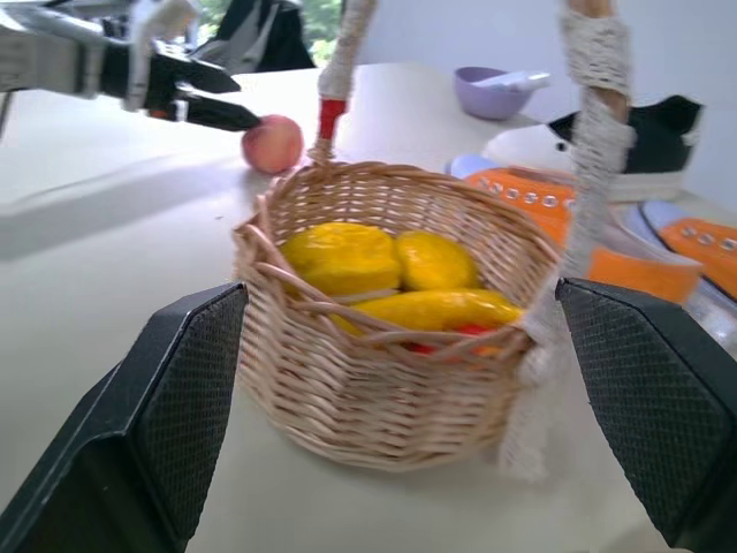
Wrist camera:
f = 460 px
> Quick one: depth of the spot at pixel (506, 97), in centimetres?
70.2 centimetres
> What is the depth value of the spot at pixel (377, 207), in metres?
0.346 metres
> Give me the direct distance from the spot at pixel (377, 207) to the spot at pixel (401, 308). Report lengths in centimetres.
9.0 centimetres
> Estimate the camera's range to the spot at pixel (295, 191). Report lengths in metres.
0.299 metres
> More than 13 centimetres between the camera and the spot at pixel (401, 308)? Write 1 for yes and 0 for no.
1
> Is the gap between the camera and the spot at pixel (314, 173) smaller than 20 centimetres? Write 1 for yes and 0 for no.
0
